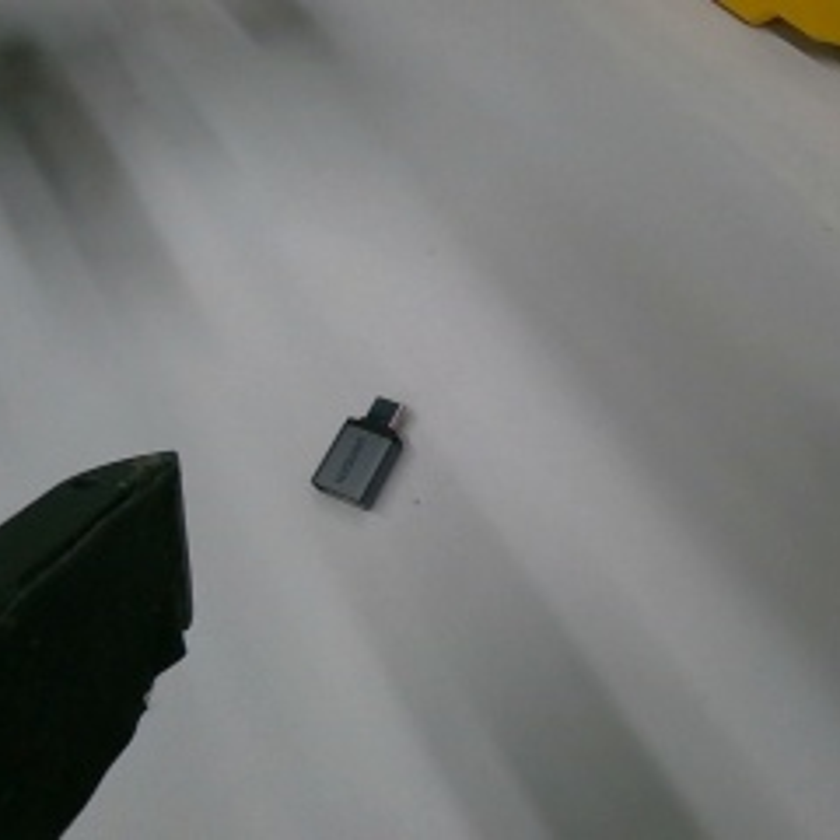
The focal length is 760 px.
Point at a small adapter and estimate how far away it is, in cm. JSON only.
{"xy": [365, 446], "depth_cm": 17.7}
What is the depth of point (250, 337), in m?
0.206
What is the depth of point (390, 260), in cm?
21.2
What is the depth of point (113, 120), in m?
0.256
